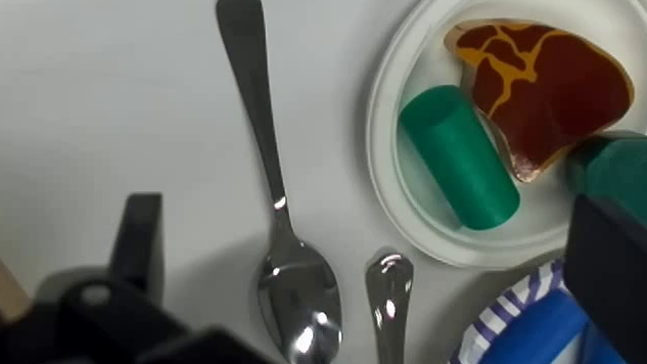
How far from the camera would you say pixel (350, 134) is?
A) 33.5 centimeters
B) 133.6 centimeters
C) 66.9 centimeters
A)
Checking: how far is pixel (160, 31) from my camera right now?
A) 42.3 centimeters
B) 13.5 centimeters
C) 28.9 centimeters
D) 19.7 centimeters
C)
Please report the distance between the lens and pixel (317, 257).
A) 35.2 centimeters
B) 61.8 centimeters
A)
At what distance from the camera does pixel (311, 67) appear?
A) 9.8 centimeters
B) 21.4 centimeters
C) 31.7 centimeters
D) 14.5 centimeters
C)
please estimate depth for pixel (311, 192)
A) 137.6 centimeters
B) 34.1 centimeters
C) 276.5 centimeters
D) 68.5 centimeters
B)
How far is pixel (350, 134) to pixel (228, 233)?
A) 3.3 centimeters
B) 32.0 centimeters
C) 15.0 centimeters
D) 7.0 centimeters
D)
